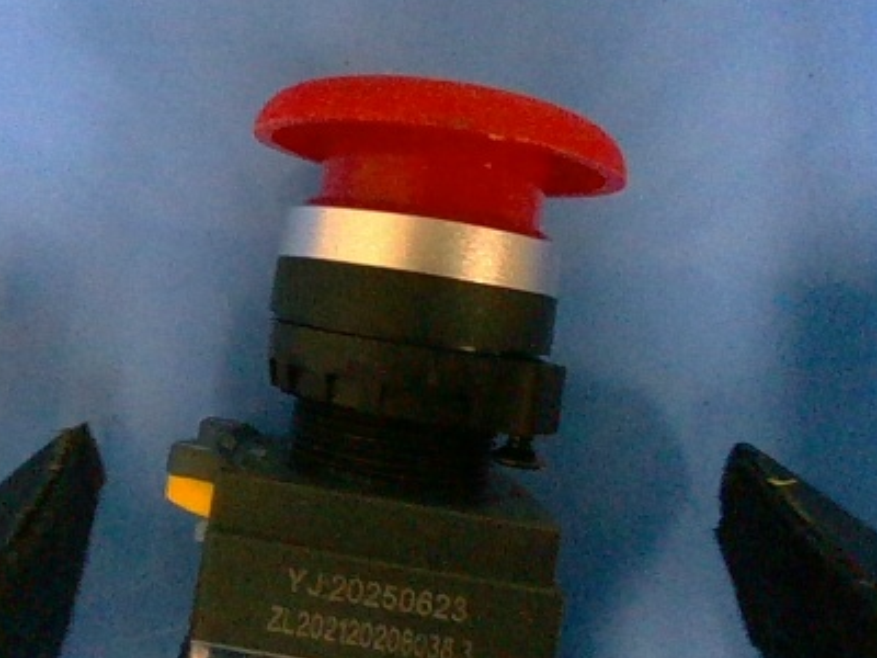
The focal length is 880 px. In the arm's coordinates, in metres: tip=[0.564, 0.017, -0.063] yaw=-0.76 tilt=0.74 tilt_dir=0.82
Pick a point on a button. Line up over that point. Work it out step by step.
Button: pixel (393, 373)
Going straight down, the gripper lands at: (391, 436)
Offset right in the image ≈ -0.003 m
Offset up in the image ≈ 0.006 m
Image right, in the arm's axes = (cos(yaw), sin(yaw)) = (cos(-0.76), sin(-0.76)) = (0.725, -0.689)
Image up, in the arm's axes = (-sin(yaw), cos(yaw)) = (0.689, 0.725)
Move = offset right * image right + offset up * image up = -0.003 * (0.725, -0.689) + 0.006 * (0.689, 0.725) = (0.002, 0.006) m
Target = tip + move = (0.564, 0.017) + (0.002, 0.006) = (0.566, 0.023) m
Distance to move = sqrt(0.002^2 + 0.006^2) = 0.006 m
Already lined up (within 0.02 m)? 0.006 < 0.02, so yes
